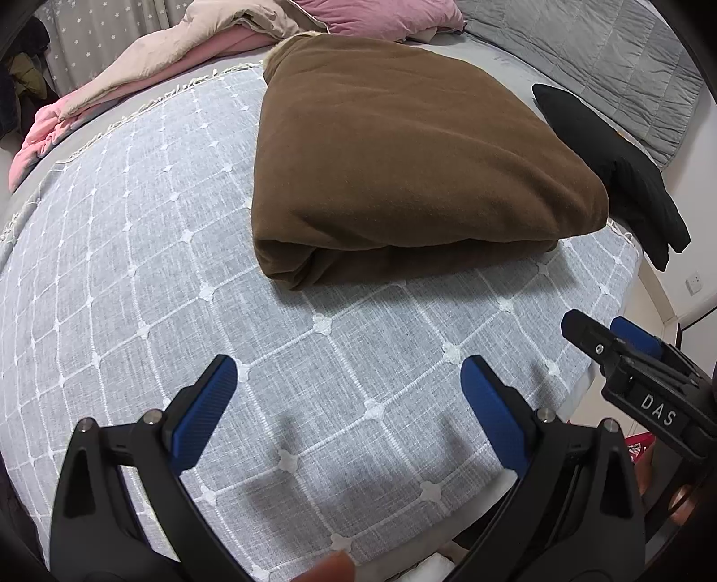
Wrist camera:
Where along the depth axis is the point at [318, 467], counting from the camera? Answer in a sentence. The point at [318, 467] sits 14.7 cm from the camera.
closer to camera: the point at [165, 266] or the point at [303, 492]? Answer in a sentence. When the point at [165, 266] and the point at [303, 492] are compared by distance to the camera, the closer is the point at [303, 492].
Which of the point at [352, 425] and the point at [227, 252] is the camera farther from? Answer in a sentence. Between the point at [352, 425] and the point at [227, 252], the one lying at greater depth is the point at [227, 252].
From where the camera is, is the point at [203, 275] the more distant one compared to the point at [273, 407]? yes
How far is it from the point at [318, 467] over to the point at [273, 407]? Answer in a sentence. The real-world distance between the point at [318, 467] and the point at [273, 407] is approximately 5.0 cm.
